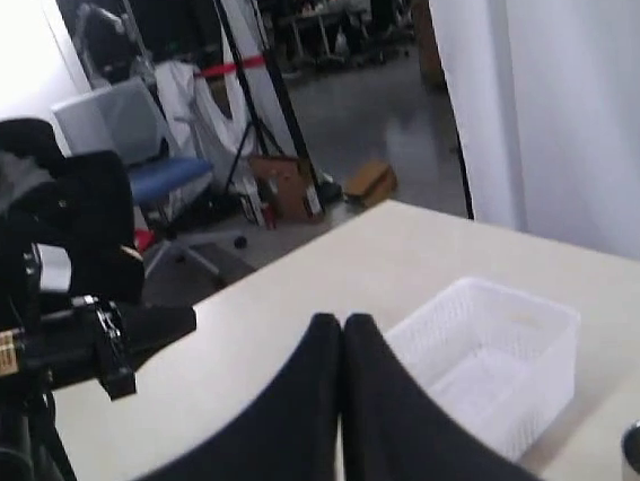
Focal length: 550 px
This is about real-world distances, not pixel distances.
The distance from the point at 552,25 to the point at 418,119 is 326 centimetres.
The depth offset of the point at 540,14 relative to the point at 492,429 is 49 centimetres.
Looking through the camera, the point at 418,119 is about 418 centimetres away.
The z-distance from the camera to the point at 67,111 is 262 centimetres.
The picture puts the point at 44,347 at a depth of 43 centimetres.
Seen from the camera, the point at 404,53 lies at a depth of 562 centimetres.
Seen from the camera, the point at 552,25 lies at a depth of 98 centimetres.
